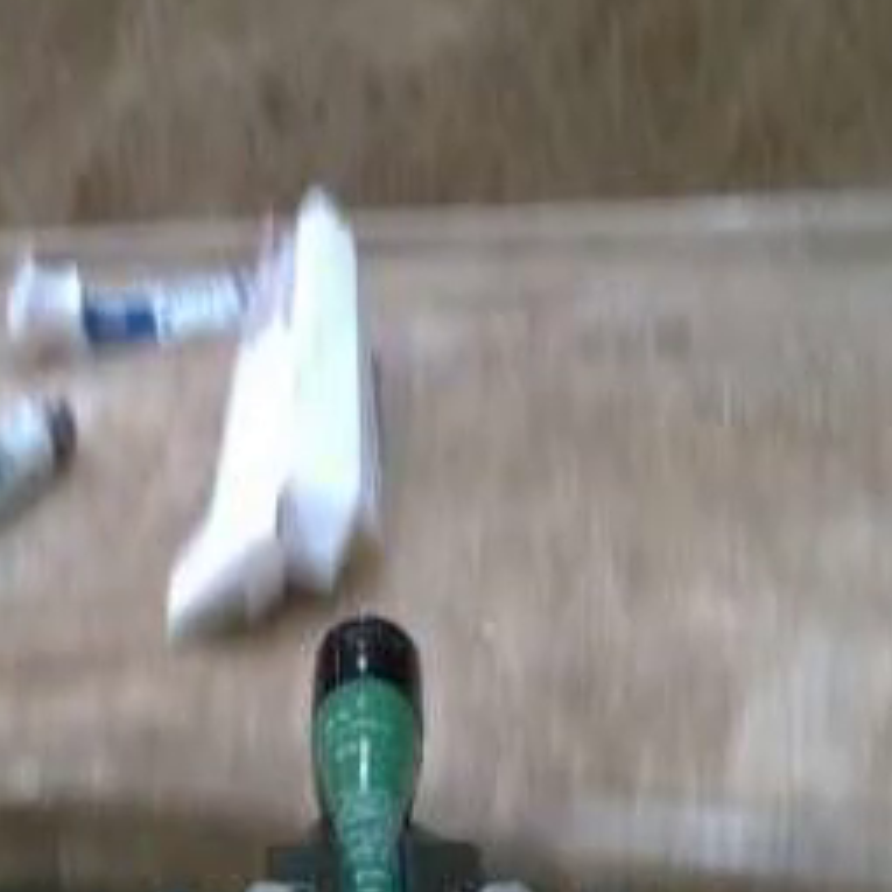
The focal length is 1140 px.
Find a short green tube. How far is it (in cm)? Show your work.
Location: (365, 799)
Edges: (320, 811), (411, 811)
Apparent size = 411 - 320 = 91 px
Real size ~ 1.8 cm
Depth = focal length * real size / apparent size = 1140 * 1.8 / 91 = 22.5 cm
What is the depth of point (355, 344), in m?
0.431
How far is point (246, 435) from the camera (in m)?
0.403
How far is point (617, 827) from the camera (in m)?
0.287
